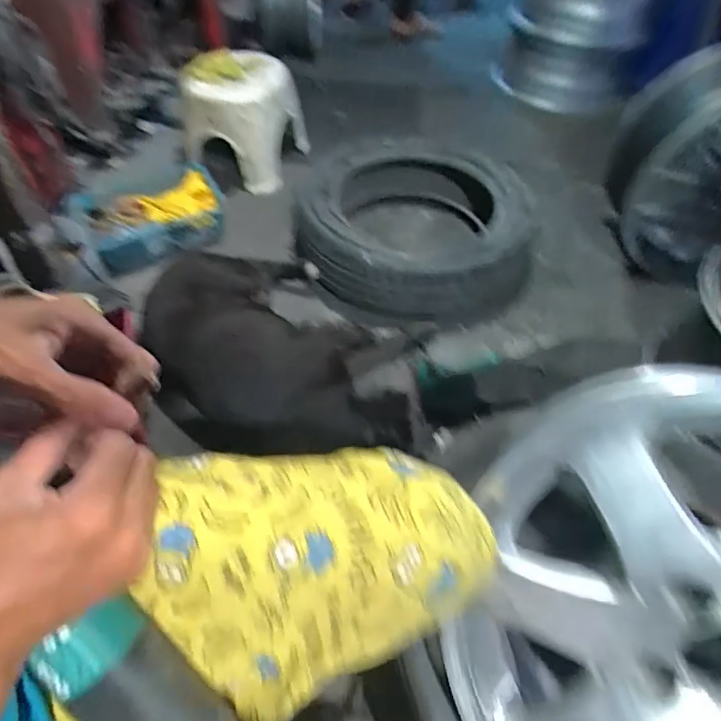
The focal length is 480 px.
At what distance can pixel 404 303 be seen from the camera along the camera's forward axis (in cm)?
97.8

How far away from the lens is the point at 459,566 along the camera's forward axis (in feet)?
1.053

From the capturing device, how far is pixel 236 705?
0.351 metres

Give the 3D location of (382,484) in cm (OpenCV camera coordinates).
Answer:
(1.6, 8.9, 34.3)

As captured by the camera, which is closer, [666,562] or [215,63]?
[666,562]

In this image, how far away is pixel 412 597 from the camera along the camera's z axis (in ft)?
1.045

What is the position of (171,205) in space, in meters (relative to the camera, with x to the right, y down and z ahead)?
(-0.455, -0.372, 1.157)

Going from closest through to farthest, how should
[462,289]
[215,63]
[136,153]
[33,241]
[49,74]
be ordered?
[33,241], [462,289], [49,74], [215,63], [136,153]

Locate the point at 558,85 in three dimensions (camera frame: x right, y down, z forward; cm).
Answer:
(75.3, -104.5, 182.8)

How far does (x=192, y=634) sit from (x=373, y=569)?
0.132 m

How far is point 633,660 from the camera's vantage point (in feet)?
1.209

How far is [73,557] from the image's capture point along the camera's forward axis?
0.745 ft

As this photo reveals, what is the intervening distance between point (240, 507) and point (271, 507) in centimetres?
2.1

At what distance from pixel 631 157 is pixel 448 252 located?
1.625 ft

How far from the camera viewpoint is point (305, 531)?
32.1 cm

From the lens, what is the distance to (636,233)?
1.123 meters

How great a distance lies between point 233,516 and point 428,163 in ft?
3.721

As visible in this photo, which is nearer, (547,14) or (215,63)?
(215,63)

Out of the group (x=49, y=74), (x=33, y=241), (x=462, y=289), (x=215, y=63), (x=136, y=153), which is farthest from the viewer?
(x=136, y=153)

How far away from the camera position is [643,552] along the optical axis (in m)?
0.366

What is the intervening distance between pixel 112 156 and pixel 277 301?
76.5 cm

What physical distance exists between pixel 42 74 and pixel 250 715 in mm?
1264
